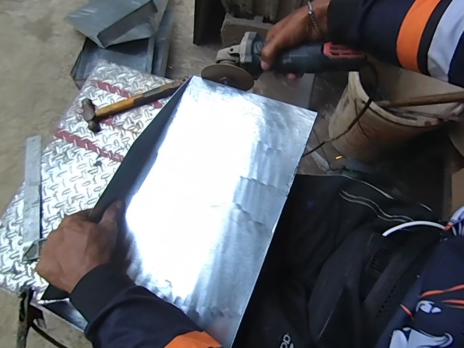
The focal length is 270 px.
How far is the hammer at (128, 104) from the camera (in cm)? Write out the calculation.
Edge pixels: (81, 101), (187, 79)
Physical span parallel to the image plane ≈ 31.2 cm
Span in pixels = √((187 − 81)² + (101 − 79)²) = 108 px
Distance from the camera = focal length × physical span ÷ span in pixels = 270 × 31.2 ÷ 108 = 78.0 cm
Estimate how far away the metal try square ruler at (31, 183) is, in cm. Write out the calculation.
Edge pixels: (32, 136), (31, 242)
Physical span parallel to the image plane ≈ 28.4 cm
Span in pixels = √((32 − 31)² + (242 − 136)²) = 106 px
Distance from the camera = focal length × physical span ÷ span in pixels = 270 × 28.4 ÷ 106 = 72.3 cm
